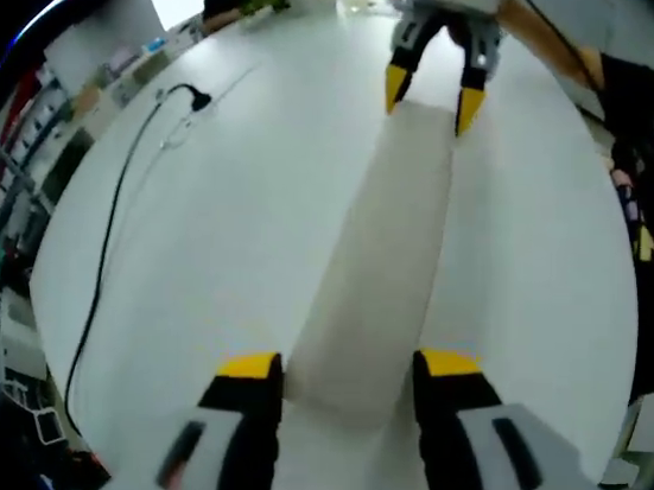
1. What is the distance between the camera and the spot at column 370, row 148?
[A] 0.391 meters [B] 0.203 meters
B
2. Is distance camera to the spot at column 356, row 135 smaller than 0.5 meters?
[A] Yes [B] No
A
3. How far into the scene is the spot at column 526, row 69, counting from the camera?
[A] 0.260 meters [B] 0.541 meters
A
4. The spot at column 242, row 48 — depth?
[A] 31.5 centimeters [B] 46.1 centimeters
B
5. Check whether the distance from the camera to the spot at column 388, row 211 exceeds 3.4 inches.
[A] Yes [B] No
A
